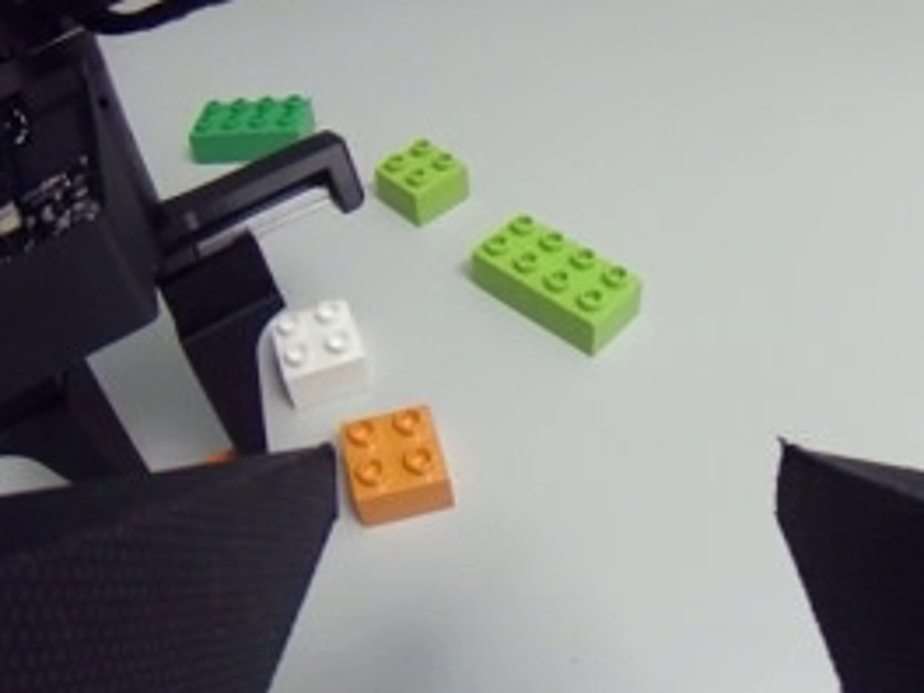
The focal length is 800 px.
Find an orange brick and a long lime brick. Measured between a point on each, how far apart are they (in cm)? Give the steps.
Orange brick: pixel (397, 460), depth ≈ 24.8 cm
Long lime brick: pixel (554, 274), depth ≈ 31.0 cm
Gap across the image ≈ 7.7 cm
Depth gap = 31.0 − 24.8 = 6.2 cm
Straight-line distance = √(gap across the image² + depth gap²) = √(7.7² + 6.2²) = 9.9 cm
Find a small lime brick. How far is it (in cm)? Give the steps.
Pixel: (414, 180)
Edges: (380, 202), (461, 161)
Size in the image = √((461 − 380)² + (202 − 161)²) = 91 px
Real size ≈ 4.3 cm
Distance = focal length × real size ÷ size in the image = 800 × 4.3 ÷ 91 = 37.8 cm
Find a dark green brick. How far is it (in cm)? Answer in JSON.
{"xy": [253, 127], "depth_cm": 38.8}
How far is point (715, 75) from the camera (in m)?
0.468
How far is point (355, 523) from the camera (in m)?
0.250
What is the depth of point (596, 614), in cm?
23.0
